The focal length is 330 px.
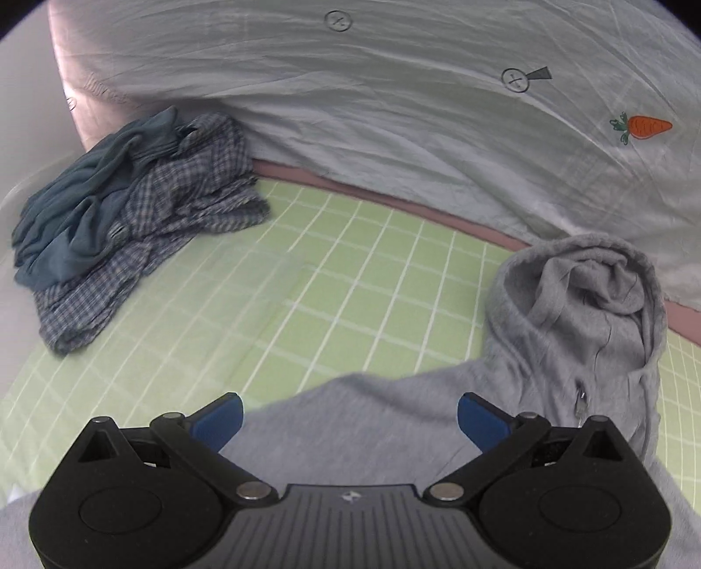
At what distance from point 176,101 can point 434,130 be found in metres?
0.356

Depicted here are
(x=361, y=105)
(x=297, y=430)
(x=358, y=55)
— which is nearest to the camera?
(x=297, y=430)

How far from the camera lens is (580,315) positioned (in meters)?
0.252

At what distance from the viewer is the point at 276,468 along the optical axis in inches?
7.77

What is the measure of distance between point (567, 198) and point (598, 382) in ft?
0.647

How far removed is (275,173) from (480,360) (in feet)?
1.124

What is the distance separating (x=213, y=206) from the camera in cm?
33.0

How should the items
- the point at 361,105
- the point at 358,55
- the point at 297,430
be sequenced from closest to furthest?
the point at 297,430 < the point at 358,55 < the point at 361,105

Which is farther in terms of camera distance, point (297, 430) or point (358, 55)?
point (358, 55)

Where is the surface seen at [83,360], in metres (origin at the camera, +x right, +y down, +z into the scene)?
(-0.250, 0.039, 0.231)

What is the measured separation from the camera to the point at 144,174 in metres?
0.307

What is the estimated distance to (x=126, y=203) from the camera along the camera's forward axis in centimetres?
29.3

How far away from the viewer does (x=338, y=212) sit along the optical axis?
1.187 feet

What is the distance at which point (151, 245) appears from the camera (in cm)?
30.0

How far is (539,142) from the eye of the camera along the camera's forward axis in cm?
25.7

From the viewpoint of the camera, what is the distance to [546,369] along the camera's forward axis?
0.742 ft

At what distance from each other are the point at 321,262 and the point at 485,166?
0.686 ft

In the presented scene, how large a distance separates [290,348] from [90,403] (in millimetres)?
188

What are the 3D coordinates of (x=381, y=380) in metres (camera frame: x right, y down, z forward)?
(0.022, 0.043, 0.229)

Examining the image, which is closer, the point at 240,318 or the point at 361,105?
the point at 240,318

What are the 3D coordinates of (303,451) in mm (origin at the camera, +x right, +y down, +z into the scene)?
(-31, 89, 205)

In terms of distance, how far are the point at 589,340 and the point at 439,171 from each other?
23.8cm
